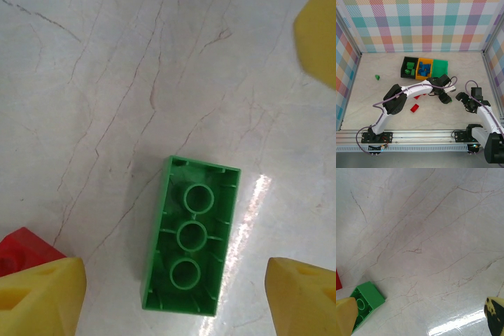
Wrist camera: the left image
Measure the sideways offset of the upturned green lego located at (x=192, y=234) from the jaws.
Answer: right: 0.8 cm
